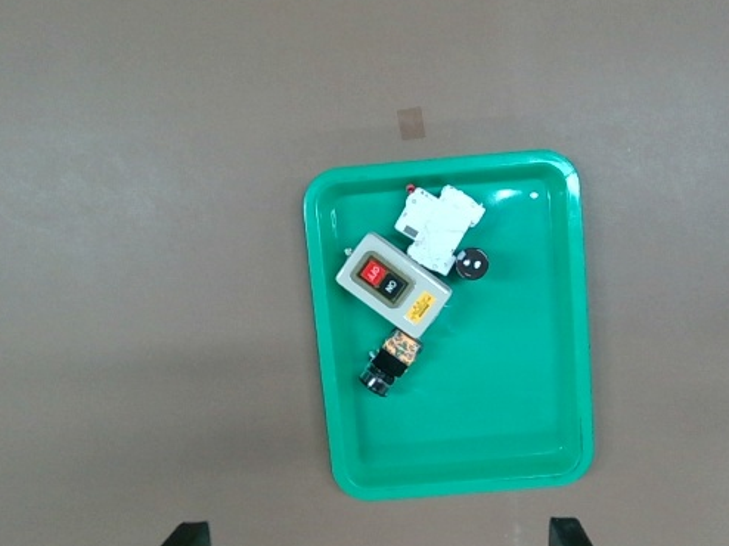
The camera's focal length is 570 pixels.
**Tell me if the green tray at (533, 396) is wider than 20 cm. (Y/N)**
Y

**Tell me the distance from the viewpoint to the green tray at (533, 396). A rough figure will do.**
59 cm

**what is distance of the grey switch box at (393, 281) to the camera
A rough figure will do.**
53 cm

